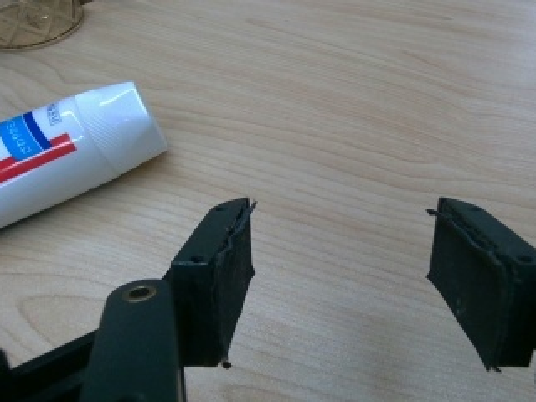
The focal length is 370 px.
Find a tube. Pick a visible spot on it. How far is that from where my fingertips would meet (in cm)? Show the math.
Where the fingertips would meet: at (341, 222), depth ~ 11.2 cm
Tube: at (66, 146), depth ~ 14.7 cm
Ahead = object depth - fingertip depth = 14.7 - 11.2 = 3.5 cm
Right of the fingertips ~ -10.9 cm
Down from the fingertips ~ -2.9 cm
Total distance = sqrt(ahead**2 + right**2 + down**2) = sqrt(3.5**2 + (-10.9)**2 + (-2.9)**2) = 11.8 cm
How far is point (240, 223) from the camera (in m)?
0.089
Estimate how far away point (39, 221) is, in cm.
16.3
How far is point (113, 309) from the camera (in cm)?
6.2
